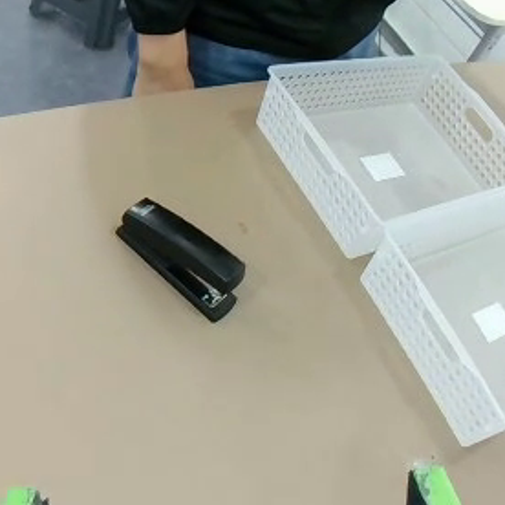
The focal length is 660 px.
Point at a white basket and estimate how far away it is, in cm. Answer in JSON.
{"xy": [385, 138], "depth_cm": 75.5}
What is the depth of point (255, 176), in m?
0.66
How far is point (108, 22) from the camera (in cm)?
195.3
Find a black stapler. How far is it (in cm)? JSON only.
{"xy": [193, 262], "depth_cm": 53.5}
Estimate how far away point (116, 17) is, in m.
1.97
